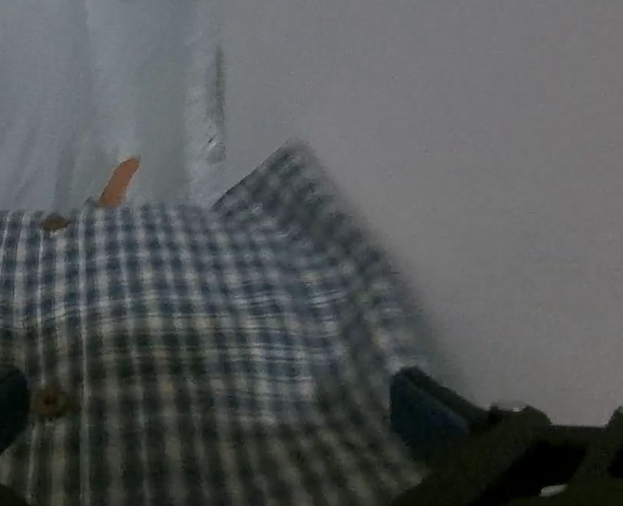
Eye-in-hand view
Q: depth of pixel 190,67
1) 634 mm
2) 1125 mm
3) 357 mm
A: 3) 357 mm
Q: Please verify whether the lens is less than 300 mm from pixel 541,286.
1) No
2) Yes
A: 2) Yes
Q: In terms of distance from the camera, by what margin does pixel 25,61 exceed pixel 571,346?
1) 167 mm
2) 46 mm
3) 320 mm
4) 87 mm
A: 4) 87 mm
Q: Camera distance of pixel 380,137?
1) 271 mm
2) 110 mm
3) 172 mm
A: 1) 271 mm
